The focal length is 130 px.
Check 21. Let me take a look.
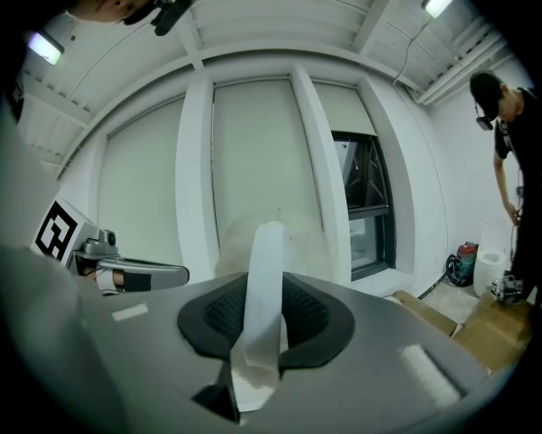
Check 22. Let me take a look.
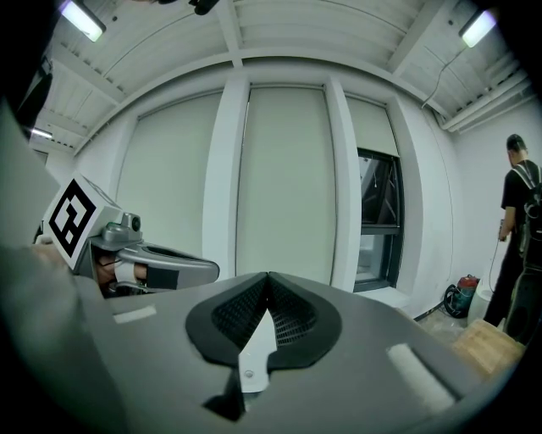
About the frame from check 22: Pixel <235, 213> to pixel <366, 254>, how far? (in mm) 1500mm
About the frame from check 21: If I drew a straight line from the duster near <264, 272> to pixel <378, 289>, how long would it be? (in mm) 1339mm
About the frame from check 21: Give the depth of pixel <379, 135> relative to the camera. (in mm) 991mm
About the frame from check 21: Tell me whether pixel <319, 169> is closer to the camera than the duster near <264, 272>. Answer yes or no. no
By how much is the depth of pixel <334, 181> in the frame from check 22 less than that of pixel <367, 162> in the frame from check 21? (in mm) 229mm
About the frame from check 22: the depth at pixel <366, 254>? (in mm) 1248mm
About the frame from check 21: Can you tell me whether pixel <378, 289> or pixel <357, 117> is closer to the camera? pixel <378, 289>
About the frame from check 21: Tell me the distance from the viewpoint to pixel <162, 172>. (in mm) 909mm
